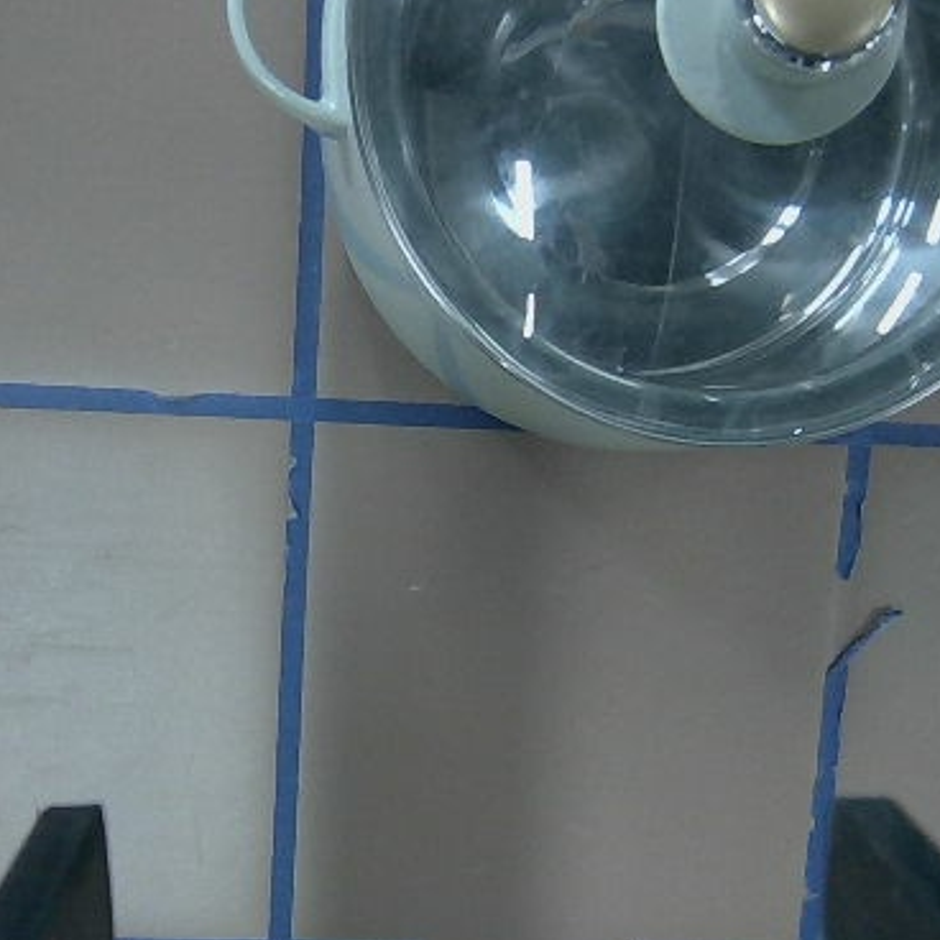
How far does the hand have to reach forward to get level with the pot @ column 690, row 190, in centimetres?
30.8 cm forward.

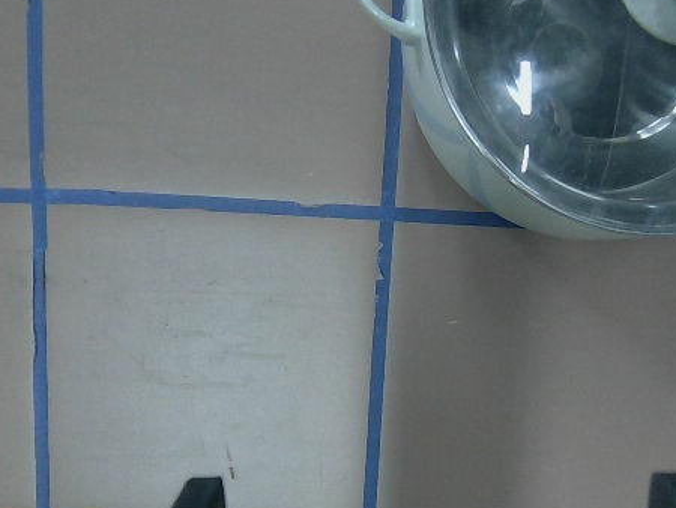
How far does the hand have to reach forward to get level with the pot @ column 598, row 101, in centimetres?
29.6 cm forward.

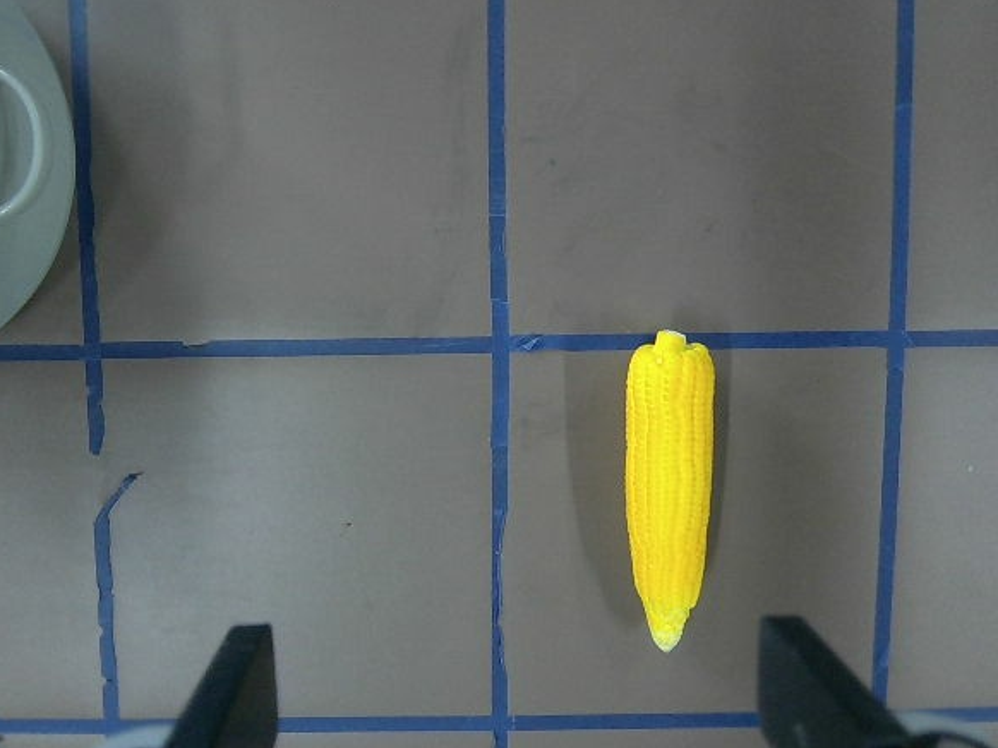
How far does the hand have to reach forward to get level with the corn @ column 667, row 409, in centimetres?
27.3 cm forward.

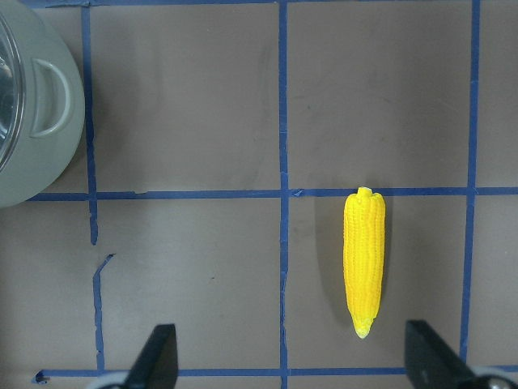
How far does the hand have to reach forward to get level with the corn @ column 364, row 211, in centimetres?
27.4 cm forward.

